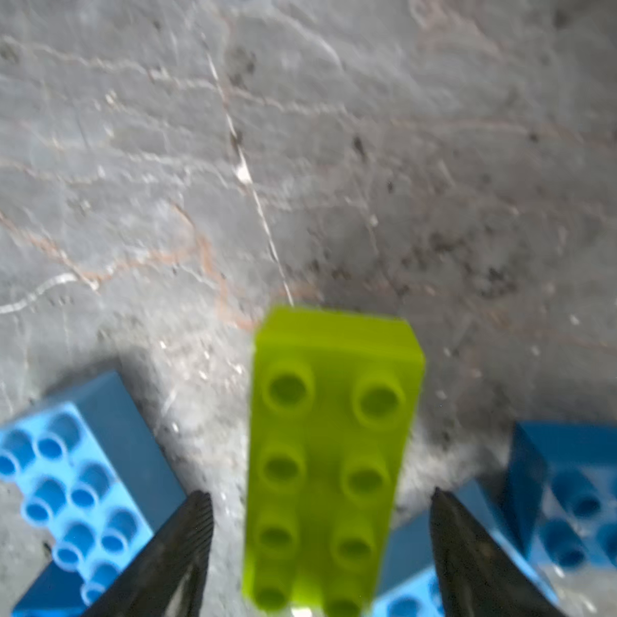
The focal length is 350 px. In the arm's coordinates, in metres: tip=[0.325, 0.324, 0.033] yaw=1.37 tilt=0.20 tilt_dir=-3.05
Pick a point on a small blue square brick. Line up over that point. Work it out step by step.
Small blue square brick: at (407, 594)
Where the gripper would land: (329, 506)
Gap right in the image ~ 0.023 m
Gap up in the image ~ -0.030 m
Image right, in the arm's axes = (cos(yaw), sin(yaw)) = (cos(1.37), sin(1.37)) = (0.199, 0.980)
Image up, in the arm's axes = (-sin(yaw), cos(yaw)) = (-0.980, 0.199)
Move = gap right * image right + gap up * image up = 0.023 * (0.199, 0.980) + (-0.030) * (-0.980, 0.199) = (0.034, 0.017) m
Goal = tip + move = (0.325, 0.324) + (0.034, 0.017) = (0.359, 0.341) m
Distance to move = sqrt(0.034**2 + 0.017**2) = 0.038 m
Lined up before moving (within 0.02 m)? 0.038 >= 0.02, so no
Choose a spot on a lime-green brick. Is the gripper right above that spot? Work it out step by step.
Lime-green brick: at (339, 365)
Where the gripper would land: (329, 506)
Gap right in the image ~ 0.002 m
Gap up in the image ~ 0.048 m
Image right, in the arm's axes = (cos(yaw), sin(yaw)) = (cos(1.37), sin(1.37)) = (0.199, 0.980)
Image up, in the arm's axes = (-sin(yaw), cos(yaw)) = (-0.980, 0.199)
Move = gap right * image right + gap up * image up = 0.002 * (0.199, 0.980) + 0.048 * (-0.980, 0.199) = (-0.047, 0.012) m
Goal = tip + move = (0.325, 0.324) + (-0.047, 0.012) = (0.278, 0.336) m
Distance to move = sqrt((-0.047)**2 + 0.012**2) = 0.049 m
Lined up (within 0.02 m)? 0.049 >= 0.02, so no
